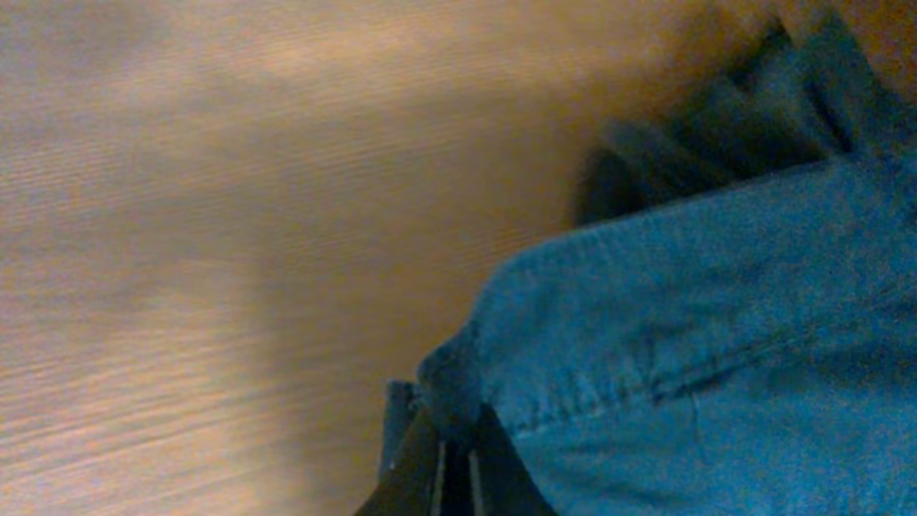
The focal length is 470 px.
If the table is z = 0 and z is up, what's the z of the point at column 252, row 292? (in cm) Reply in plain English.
Its height is 0.0 centimeters.
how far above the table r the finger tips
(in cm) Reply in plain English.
The tips are 10.9 centimeters up.
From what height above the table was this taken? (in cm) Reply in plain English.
The camera is at 20.7 centimeters.
